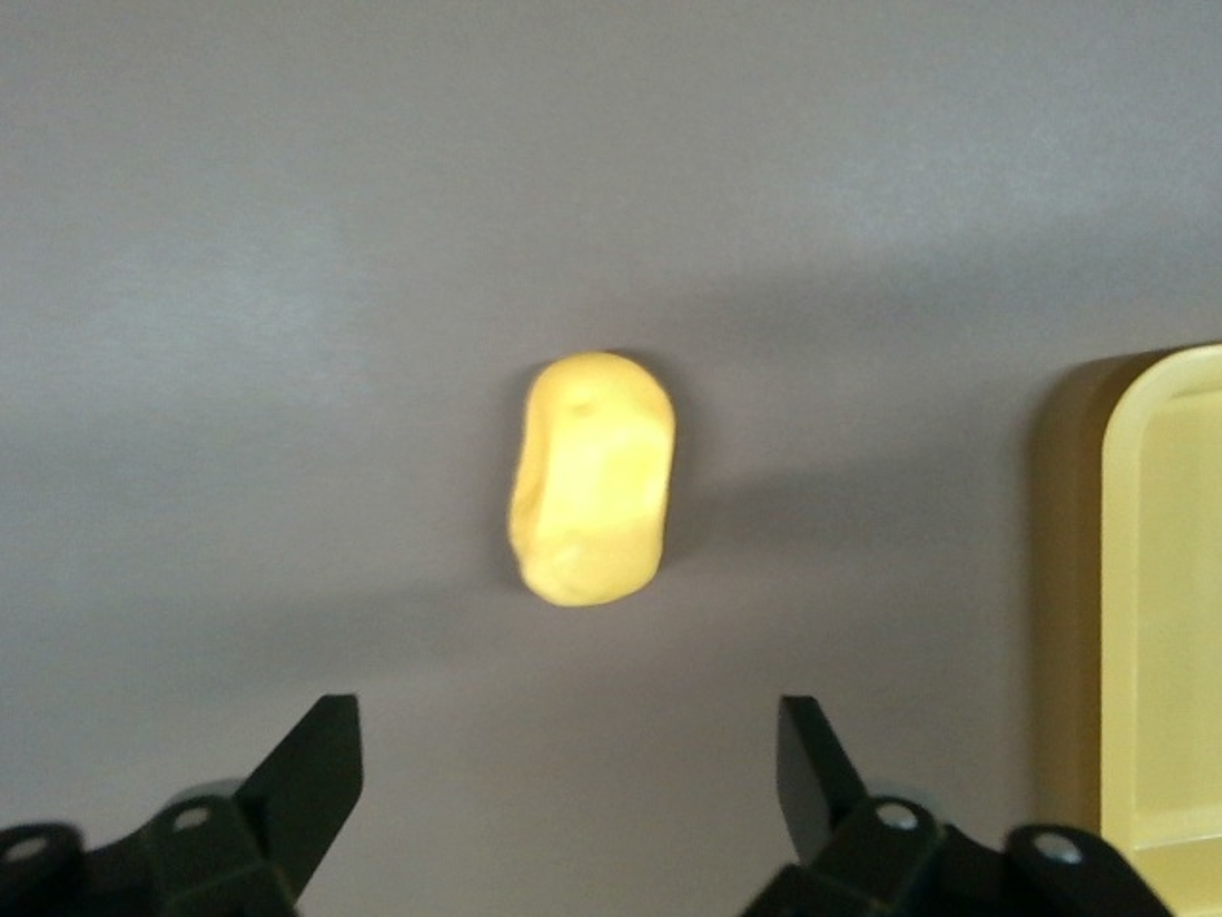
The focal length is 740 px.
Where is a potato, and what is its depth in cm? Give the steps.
Pixel: (589, 480)
Edge pixels: (575, 606), (607, 352)
Size in pixels = √((607 − 575)² + (606 − 352)²) = 256 px
Actual size ≈ 9.6 cm
Distance = focal length × actual size / size in pixels = 740 × 9.6 / 256 = 27.8 cm
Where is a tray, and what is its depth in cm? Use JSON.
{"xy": [1169, 633], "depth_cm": 32.0}
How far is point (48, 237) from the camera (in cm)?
28.4
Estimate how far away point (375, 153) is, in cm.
28.0
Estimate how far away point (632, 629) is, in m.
0.320
